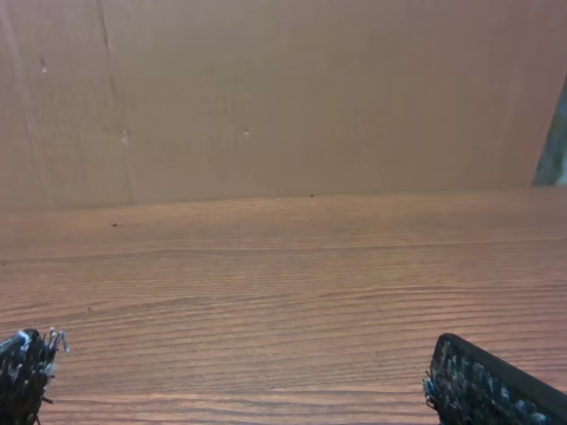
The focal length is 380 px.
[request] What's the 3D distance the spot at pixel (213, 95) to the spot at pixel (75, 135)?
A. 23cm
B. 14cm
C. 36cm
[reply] A
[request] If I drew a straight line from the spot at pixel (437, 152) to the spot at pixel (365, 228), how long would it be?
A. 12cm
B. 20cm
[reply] B
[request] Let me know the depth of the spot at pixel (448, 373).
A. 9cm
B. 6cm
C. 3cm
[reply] A
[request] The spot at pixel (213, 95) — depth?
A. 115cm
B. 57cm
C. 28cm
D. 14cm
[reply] B
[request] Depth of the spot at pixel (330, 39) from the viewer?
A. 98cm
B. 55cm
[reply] B
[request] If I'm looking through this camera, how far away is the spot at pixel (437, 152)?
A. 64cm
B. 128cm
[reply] A
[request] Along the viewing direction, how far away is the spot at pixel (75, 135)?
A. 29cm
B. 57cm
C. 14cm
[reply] B
